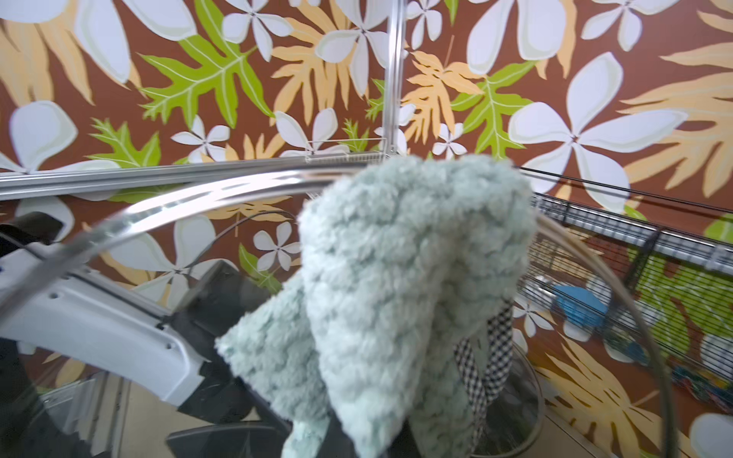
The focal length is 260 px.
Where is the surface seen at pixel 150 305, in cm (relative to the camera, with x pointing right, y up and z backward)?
(-20.9, -7.0, -24.9)

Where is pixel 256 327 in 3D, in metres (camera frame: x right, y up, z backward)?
(-0.031, -0.026, -0.074)

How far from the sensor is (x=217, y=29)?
49.6 cm

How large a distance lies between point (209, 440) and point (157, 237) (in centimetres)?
52.0

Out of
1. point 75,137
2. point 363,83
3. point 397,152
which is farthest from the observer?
point 397,152

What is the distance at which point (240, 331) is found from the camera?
75mm

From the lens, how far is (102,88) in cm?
43.4

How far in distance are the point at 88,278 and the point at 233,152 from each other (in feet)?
1.356

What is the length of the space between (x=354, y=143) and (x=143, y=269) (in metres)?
0.583

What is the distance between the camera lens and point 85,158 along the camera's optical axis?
0.449 m

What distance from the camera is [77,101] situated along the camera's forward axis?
0.423 meters

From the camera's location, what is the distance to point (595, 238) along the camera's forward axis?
437 mm

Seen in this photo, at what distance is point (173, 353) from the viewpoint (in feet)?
0.792

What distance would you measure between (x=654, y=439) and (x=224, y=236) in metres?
0.904

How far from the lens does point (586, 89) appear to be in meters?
0.406

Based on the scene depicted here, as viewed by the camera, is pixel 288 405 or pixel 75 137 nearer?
pixel 288 405

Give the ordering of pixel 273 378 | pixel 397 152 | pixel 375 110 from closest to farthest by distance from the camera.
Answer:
pixel 273 378, pixel 375 110, pixel 397 152

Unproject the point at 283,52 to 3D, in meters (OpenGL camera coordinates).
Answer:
(-0.182, 0.366, -0.573)

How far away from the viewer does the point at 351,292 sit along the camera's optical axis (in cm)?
5.8

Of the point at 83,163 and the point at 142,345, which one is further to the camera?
the point at 83,163

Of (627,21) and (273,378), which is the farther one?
(627,21)

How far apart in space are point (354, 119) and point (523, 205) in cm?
73.0

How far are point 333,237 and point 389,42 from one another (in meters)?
0.812
